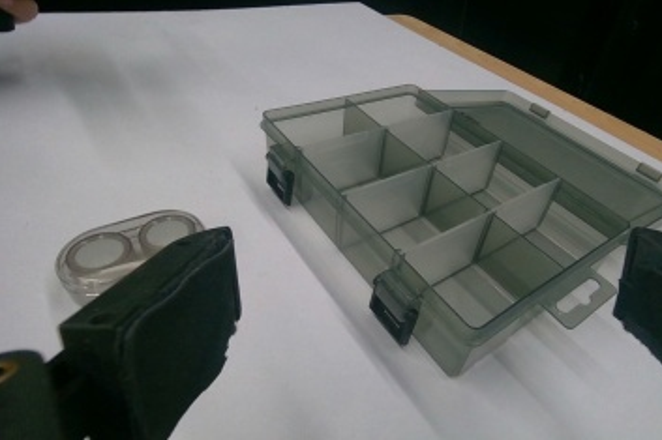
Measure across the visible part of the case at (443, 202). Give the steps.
Real size ≈ 21.8 cm
Edge pixels: (293, 106), (601, 303)
Size in pixels = √((601 − 293)² + (303 − 106)²) = 366 px
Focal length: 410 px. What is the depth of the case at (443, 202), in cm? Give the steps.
Distance = focal length × real size / size in pixels = 410 × 21.8 / 366 = 24.4 cm
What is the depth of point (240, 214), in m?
0.250
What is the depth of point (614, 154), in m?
0.361
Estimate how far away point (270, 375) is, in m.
0.177
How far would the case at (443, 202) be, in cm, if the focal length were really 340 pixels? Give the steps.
Distance = focal length × real size / size in pixels = 340 × 21.8 / 366 = 20.3 cm
